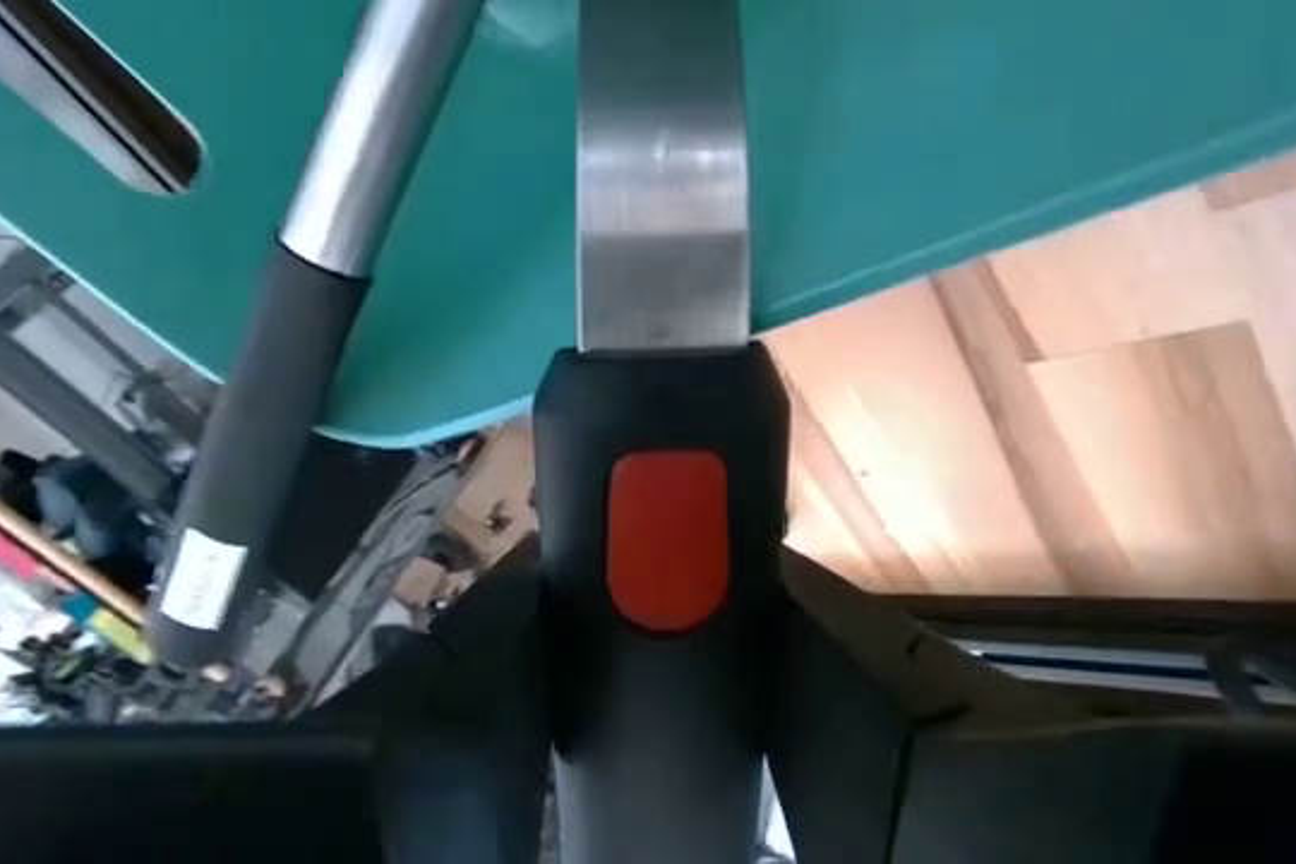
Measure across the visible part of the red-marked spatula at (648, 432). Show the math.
Actual size ≈ 2.6 cm
Opposite edges: (536, 432), (786, 432)
Size in pixels = 786 − 536 = 250 px
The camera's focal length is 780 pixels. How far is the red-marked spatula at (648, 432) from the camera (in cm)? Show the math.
Distance = focal length × actual size ÷ size in pixels = 780 × 2.6 ÷ 250 = 8.1 cm
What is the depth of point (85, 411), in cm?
225.1
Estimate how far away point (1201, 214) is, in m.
0.160
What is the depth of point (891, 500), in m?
0.268
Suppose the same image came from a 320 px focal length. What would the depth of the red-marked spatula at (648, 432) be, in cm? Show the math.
Distance = focal length × actual size ÷ size in pixels = 320 × 2.6 ÷ 250 = 3.3 cm
